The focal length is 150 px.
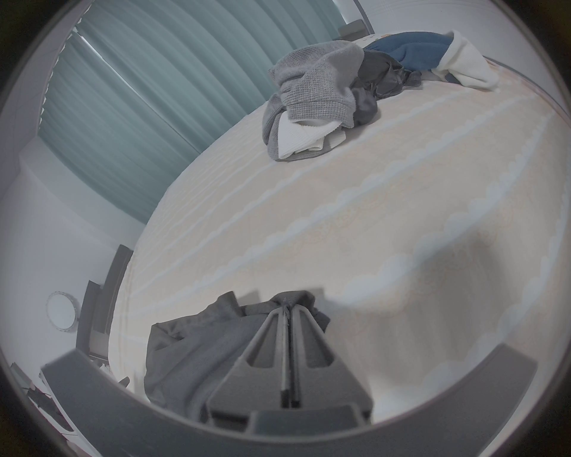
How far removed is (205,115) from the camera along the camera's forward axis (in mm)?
1041

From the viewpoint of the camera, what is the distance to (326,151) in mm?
188

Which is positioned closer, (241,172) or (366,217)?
(366,217)

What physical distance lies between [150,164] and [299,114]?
1.893m

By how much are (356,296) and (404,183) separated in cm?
10.3

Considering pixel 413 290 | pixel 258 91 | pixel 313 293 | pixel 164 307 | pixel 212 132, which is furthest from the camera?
pixel 212 132

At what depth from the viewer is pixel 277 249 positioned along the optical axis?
0.151m

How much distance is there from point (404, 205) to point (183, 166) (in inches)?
71.51

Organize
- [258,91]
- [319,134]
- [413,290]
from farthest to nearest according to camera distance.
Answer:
1. [258,91]
2. [319,134]
3. [413,290]

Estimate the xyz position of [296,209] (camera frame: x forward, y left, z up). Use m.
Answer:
(0.164, -0.012, 0.021)

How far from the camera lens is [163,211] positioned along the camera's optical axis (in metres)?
0.684

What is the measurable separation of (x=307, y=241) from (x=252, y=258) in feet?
0.211

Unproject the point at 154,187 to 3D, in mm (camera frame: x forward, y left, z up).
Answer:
(1472, 1563, 489)

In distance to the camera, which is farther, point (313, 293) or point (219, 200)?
point (219, 200)

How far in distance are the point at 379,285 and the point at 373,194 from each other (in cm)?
7.8

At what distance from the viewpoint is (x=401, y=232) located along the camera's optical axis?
0.315ft

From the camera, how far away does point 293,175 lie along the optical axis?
0.199 meters

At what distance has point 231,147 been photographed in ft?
1.681

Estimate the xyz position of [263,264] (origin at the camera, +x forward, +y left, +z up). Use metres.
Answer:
(0.150, 0.021, -0.035)

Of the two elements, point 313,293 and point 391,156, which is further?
point 391,156

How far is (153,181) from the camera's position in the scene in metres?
1.402

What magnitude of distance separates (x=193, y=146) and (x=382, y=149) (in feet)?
5.319

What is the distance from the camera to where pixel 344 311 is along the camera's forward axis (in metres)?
0.093
